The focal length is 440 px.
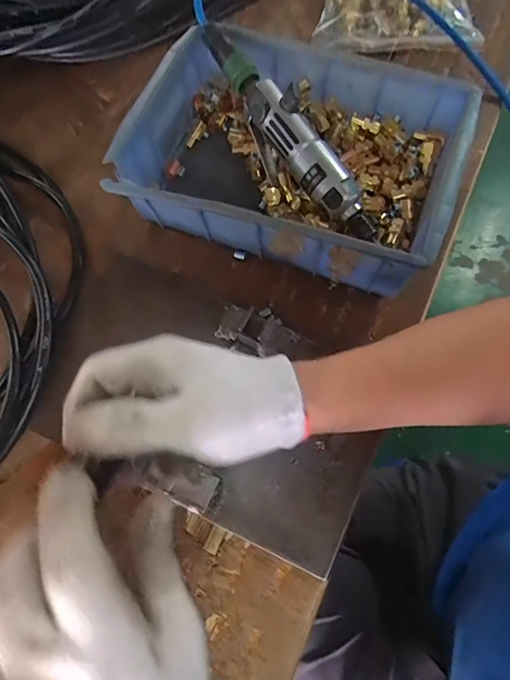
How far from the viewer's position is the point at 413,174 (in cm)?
42.4

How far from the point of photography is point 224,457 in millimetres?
244

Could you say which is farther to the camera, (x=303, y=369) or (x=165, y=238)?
(x=165, y=238)

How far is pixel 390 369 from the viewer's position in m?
0.29

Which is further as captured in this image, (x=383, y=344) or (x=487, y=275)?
(x=487, y=275)

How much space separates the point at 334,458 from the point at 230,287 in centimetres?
19.0

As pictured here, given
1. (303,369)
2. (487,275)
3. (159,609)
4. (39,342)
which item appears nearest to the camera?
(159,609)

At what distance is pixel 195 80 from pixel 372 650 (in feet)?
1.97

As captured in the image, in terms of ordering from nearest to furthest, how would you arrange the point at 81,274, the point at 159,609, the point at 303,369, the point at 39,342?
the point at 159,609 → the point at 303,369 → the point at 39,342 → the point at 81,274

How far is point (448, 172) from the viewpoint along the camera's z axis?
36.8cm

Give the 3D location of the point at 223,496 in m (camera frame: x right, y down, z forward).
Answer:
(-0.025, 0.125, 0.348)

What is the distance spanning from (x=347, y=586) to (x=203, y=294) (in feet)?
1.10

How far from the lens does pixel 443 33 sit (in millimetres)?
493

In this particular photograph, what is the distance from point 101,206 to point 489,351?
0.39 meters

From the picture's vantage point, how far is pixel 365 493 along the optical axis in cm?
52.4

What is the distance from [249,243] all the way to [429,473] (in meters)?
0.35

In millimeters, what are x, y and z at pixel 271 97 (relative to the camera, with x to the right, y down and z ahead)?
(16, -225, 405)

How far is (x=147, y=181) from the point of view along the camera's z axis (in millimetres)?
422

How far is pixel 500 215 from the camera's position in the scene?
1.25 m

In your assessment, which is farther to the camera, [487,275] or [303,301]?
[487,275]

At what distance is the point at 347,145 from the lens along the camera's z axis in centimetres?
44.4

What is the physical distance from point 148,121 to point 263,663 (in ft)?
1.54

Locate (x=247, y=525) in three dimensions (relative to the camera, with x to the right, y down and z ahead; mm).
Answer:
(-6, 145, 340)
